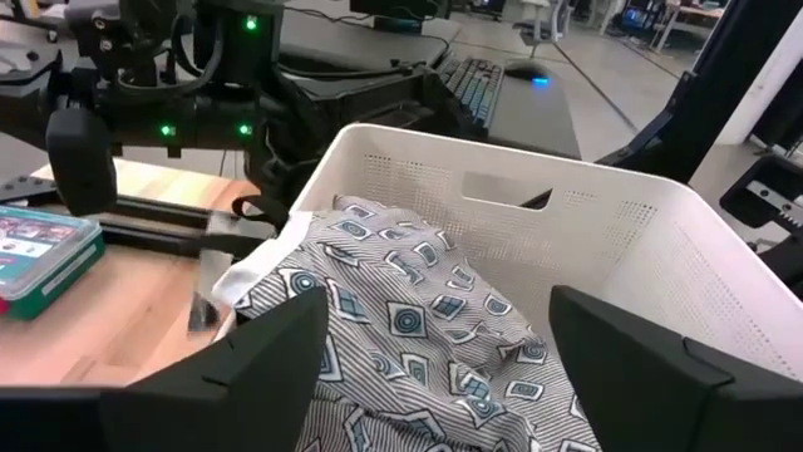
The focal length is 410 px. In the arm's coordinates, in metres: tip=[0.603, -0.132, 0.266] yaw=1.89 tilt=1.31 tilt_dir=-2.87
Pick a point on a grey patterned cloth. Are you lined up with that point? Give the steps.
Grey patterned cloth: pixel (430, 355)
Going straight down, the gripper lands at: (408, 422)
Offset right in the picture: about 0.011 m
Offset up in the picture: about 0.033 m
Picture right, in the arm's axes = (cos(yaw), sin(yaw)) = (cos(1.89), sin(1.89)) = (-0.314, 0.949)
Picture up, in the arm's axes = (-sin(yaw), cos(yaw)) = (-0.949, -0.314)
Move = offset right * picture right + offset up * picture up = 0.011 * (-0.314, 0.949) + 0.033 * (-0.949, -0.314) = (-0.035, 0.000) m
Goal = tip + move = (0.603, -0.132) + (-0.035, 0.000) = (0.568, -0.132) m
Distance to move = sqrt((-0.035)^2 + 0.000^2) = 0.035 m
Lined up (within 0.02 m)? 0.035 >= 0.02, so no
